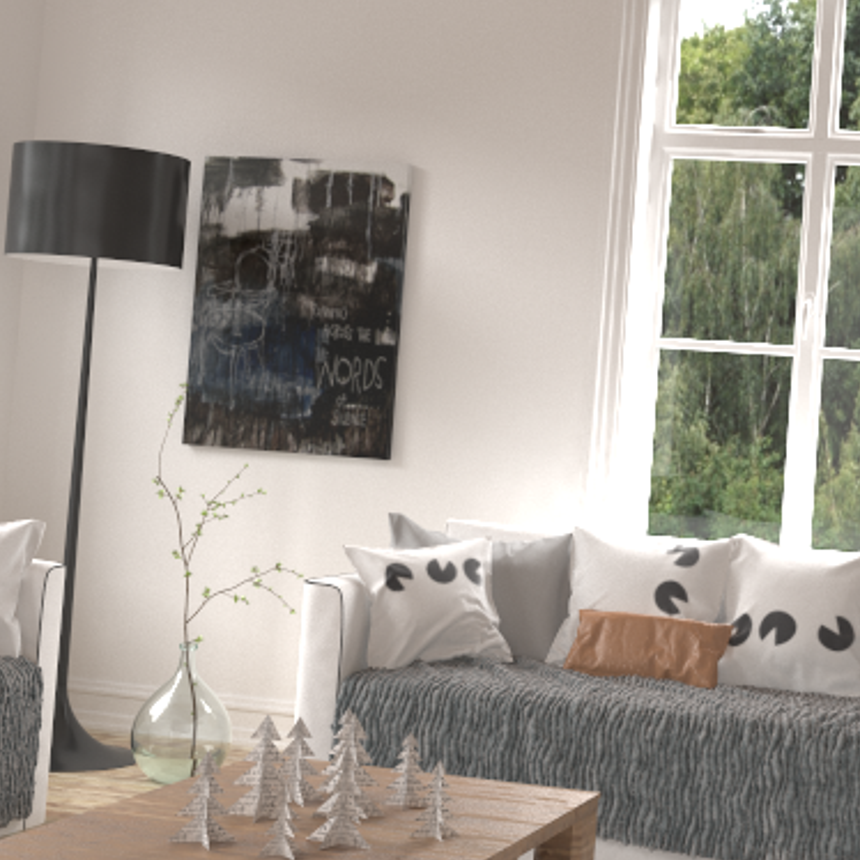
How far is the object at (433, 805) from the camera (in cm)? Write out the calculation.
Edges: (438, 762), (450, 839)
Real span: about 14.5 cm
Span in pixels = sqrt((450 - 438)^2 + (839 - 762)^2) = 78 px
Focal length: about 2040 px
Depth = focal length * real span / span in pixels = 2040 * 14.5 / 78 = 379.2 cm
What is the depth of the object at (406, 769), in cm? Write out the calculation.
Edges: (413, 734), (386, 809)
Real span: about 15.7 cm
Span in pixels = sqrt((413 - 386)^2 + (809 - 734)^2) = 80 px
Depth = focal length * real span / span in pixels = 2040 * 15.7 / 80 = 400.4 cm
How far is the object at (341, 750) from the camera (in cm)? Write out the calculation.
Edges: (349, 710), (321, 801)
Real span: about 19.2 cm
Span in pixels = sqrt((349 - 321)^2 + (801 - 710)^2) = 95 px
Depth = focal length * real span / span in pixels = 2040 * 19.2 / 95 = 412.3 cm
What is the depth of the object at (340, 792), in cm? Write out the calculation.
Edges: (354, 746), (323, 849)
Real span: about 19.3 cm
Span in pixels = sqrt((354 - 323)^2 + (849 - 746)^2) = 108 px
Depth = focal length * real span / span in pixels = 2040 * 19.3 / 108 = 364.6 cm
